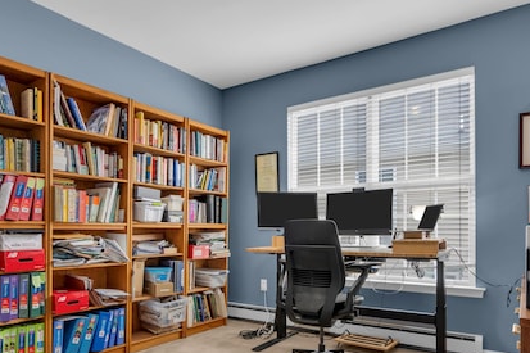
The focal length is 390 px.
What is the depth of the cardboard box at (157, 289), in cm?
349.4
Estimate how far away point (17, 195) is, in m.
2.516
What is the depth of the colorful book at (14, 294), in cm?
250.6
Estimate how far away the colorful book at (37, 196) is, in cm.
264.5
